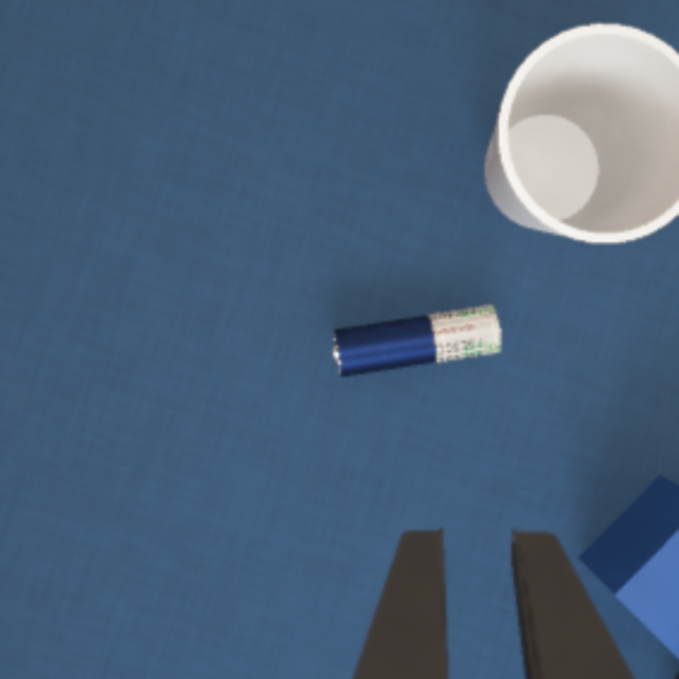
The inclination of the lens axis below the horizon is 87°.
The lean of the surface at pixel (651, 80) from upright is 7°.
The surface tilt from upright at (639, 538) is 0°.
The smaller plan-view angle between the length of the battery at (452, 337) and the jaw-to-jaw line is 9°.
